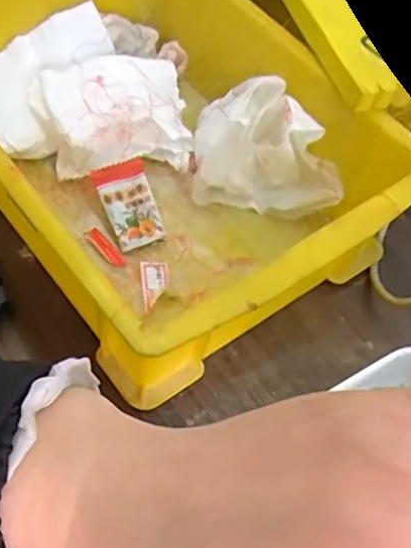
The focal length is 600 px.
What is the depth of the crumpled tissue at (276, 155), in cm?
33.7
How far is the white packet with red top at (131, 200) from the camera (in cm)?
33.3
